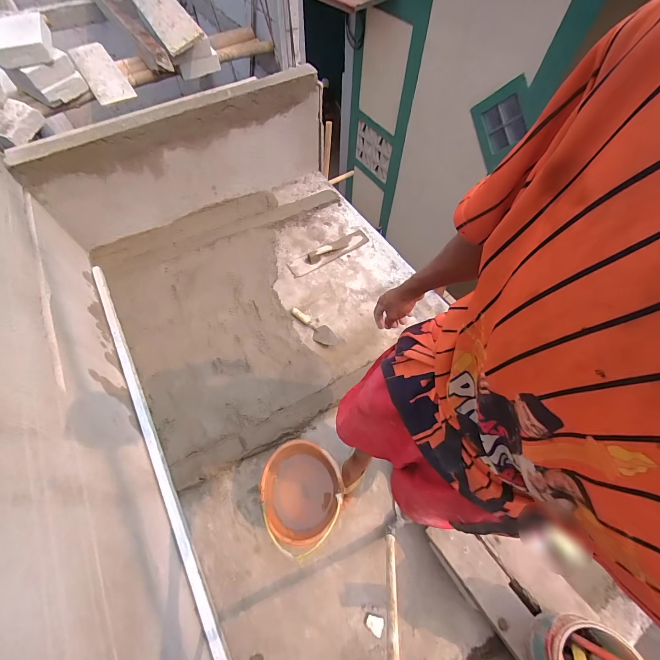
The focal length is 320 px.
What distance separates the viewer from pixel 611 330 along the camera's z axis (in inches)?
7.01

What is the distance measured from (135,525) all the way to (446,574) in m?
0.995

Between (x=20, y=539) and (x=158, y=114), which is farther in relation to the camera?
(x=158, y=114)

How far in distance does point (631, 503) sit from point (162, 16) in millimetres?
2108

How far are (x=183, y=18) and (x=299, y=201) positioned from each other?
39.00 inches

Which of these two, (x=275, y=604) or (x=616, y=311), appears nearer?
(x=616, y=311)

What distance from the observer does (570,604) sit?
0.916 metres

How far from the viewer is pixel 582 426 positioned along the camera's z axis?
215mm

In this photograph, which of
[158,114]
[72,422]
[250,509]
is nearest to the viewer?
[72,422]

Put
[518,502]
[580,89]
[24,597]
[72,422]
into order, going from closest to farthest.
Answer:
[580,89]
[518,502]
[24,597]
[72,422]

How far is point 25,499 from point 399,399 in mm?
764

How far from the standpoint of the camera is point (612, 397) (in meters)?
0.187

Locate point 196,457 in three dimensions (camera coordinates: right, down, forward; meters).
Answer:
(-0.502, 0.472, 1.192)

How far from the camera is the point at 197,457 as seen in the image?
3.911ft

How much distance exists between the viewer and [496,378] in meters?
0.284

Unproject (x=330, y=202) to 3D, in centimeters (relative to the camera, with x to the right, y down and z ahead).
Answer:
(-0.4, -81.4, 196.5)

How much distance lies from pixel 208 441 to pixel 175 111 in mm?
1795

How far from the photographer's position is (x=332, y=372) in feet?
4.611

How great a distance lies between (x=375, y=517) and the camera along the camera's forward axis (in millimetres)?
1160

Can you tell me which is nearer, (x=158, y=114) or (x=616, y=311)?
(x=616, y=311)

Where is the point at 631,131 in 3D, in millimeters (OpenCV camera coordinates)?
(152, -101, 160)

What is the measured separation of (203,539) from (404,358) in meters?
1.039

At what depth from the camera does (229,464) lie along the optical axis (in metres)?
1.225
